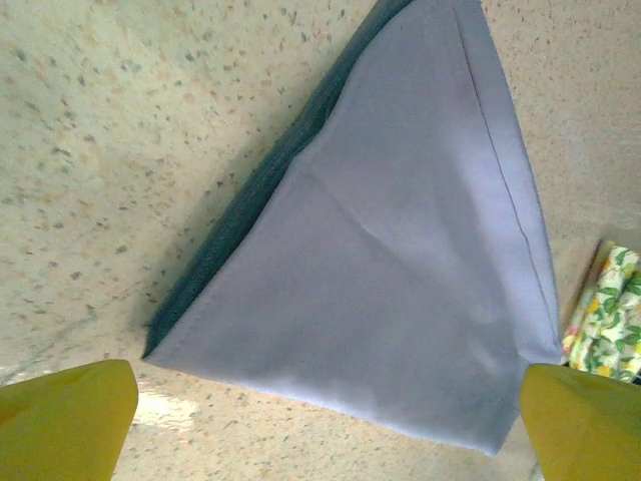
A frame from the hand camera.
(1) Work out how far the point at (74, 379) is from the camera's viewpoint.
Solution: 8.0 cm.
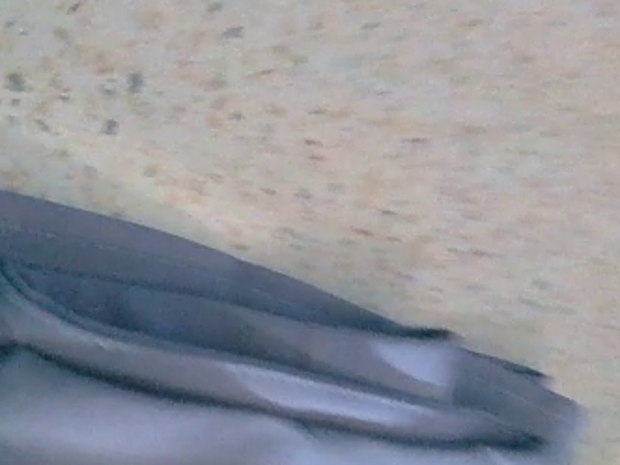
(2) Work out how far the point at (443, 14) is from the camera's viewpoint.
Solution: 22.6 cm.
